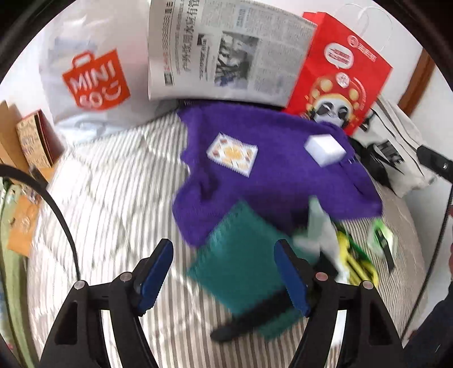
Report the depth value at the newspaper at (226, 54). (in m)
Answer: About 0.210 m
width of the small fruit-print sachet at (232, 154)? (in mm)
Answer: About 70 mm
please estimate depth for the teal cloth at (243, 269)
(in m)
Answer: About 0.144 m
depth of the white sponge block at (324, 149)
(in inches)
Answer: About 10.5 in
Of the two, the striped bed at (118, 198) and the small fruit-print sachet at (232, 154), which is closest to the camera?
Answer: The striped bed
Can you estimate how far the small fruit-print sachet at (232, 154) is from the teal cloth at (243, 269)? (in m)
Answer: About 0.166 m
